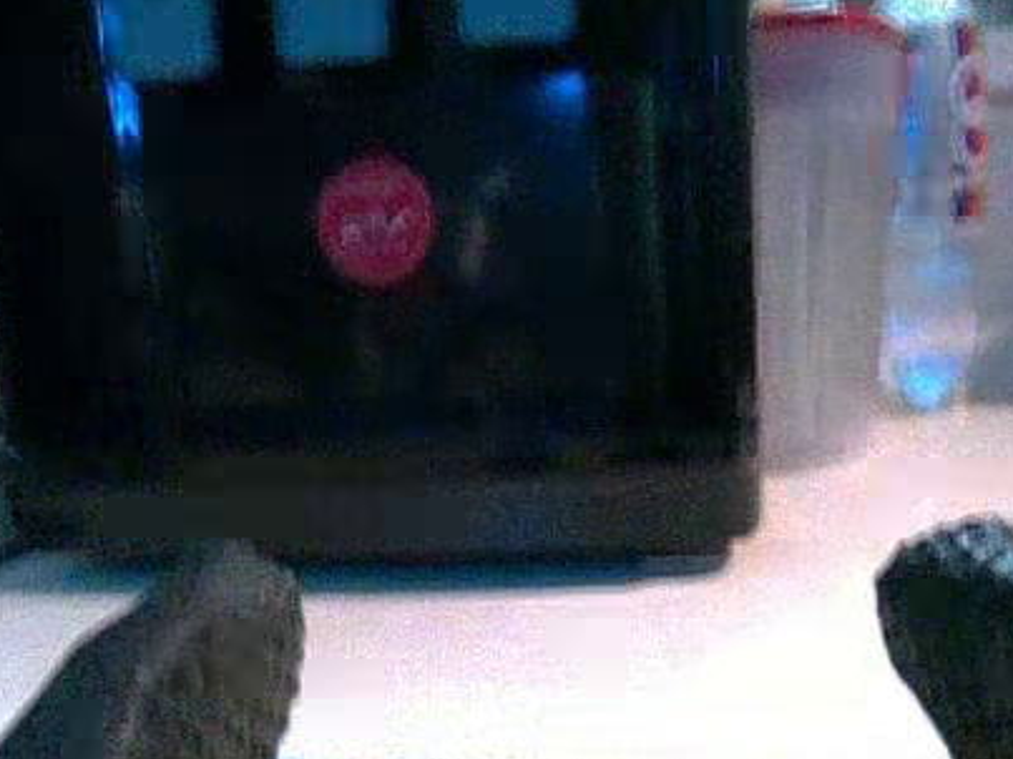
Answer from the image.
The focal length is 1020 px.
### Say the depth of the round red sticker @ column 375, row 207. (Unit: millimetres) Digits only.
383

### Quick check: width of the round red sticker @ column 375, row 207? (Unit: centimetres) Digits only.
4.5

